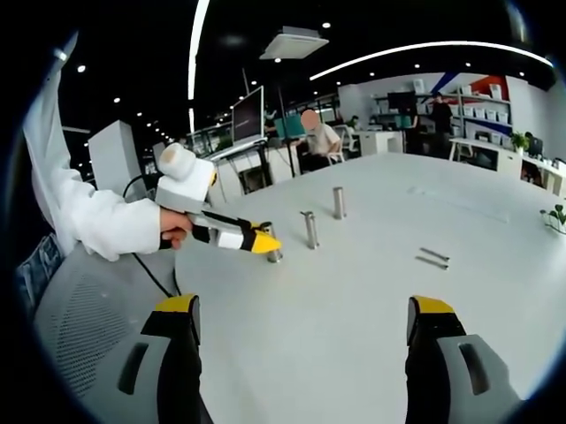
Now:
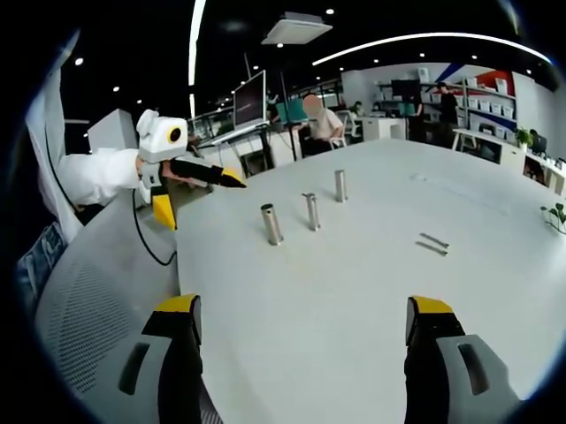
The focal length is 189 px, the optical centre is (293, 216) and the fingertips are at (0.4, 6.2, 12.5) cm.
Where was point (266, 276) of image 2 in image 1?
[265, 293]
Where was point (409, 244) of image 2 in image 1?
[408, 259]
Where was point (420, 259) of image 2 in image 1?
[420, 273]
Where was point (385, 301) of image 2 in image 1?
[384, 315]
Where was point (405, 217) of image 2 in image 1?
[404, 232]
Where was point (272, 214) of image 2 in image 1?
[271, 232]
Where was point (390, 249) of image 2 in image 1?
[389, 265]
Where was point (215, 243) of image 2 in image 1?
[214, 260]
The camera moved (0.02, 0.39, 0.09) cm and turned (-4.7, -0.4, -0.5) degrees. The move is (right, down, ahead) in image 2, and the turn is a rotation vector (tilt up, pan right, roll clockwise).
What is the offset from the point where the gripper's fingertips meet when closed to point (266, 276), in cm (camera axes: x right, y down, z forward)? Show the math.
In image 1: (265, 293)
Lens distortion: small
With the camera's turn undone = (265, 293) rotated by (4.7, 0.4, 0.5) degrees = (267, 275)
Disparity in x = 267 - 266 = 1 px, too small to triangulate
Depth by eye ≈ 23.8 cm
Right of the camera ≈ -3.5 cm
Down from the camera ≈ 7.8 cm
Offset = (right, down, depth) - fingertips = (-3.5, 7.8, 23.8) - (0.4, 6.2, 12.5) = (-3.9, 1.6, 11.3) cm
If I closed now, would that point be between the fingertips? no
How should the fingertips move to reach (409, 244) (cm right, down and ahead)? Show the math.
In image 1: (408, 259)
Lens distortion: too large to triangulate
Depth by eye ≈ 23.5 cm
Right of the camera ≈ 16.7 cm
Down from the camera ≈ 4.0 cm
Offset = (right, down, depth) - fingertips = (16.7, 4.0, 23.5) - (0.4, 6.2, 12.5) = (16.3, -2.2, 11.0) cm
If I closed now, would that point be between the fingertips? no
